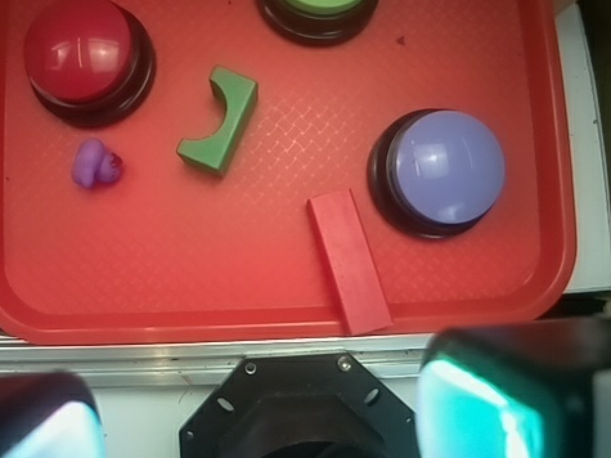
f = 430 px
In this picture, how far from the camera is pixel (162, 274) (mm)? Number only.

276

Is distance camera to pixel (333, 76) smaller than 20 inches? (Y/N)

Y.

